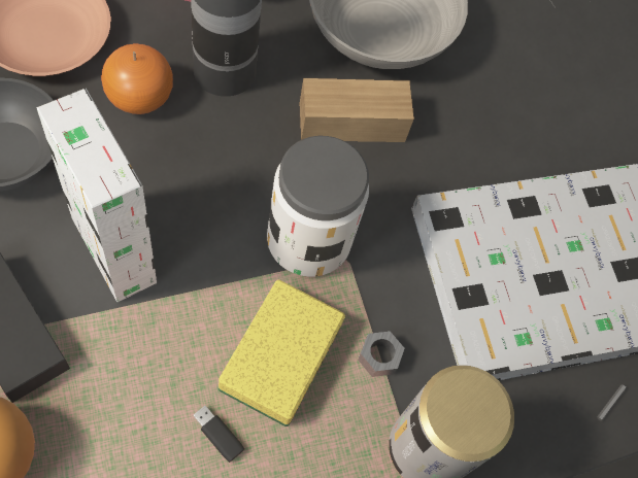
depth from camera for the sponge near column 280, row 352
Give it in cm.
approximately 68.5 centimetres
depth check: the block near column 356, row 109 beyond the jar near column 316, row 205?
yep
Roughly how far is the point at column 158, row 223 from the block near column 356, row 109 in the actual scene? Give it in cm.
approximately 20.4 centimetres
Say the depth of the nut near column 390, row 345. Give it in cm.
approximately 71.7 centimetres
What depth would a depth sensor at the camera report for the point at column 146, row 123? Give it in cm.
approximately 79.6 centimetres
What is the distance between the camera and the point at column 460, row 300? Give it in cm.
approximately 72.6 centimetres
For this image, determine the depth of the point at column 620, row 70. Give it in cm.
approximately 88.5 centimetres
